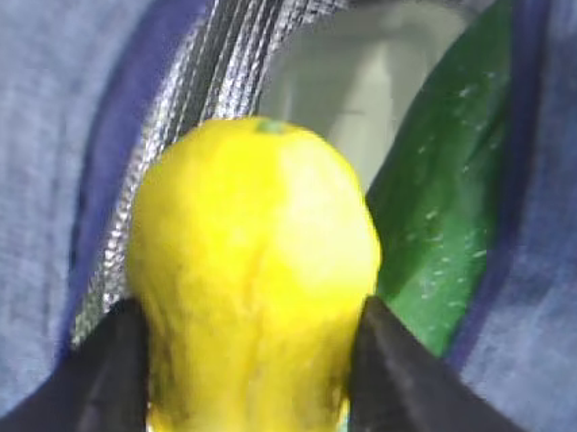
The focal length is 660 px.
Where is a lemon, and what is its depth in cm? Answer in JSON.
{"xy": [253, 262], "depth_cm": 10.3}
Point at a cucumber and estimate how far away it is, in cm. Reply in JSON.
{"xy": [433, 193], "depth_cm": 15.2}
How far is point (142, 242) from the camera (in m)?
0.112
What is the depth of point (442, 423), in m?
0.079
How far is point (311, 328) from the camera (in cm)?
10.8
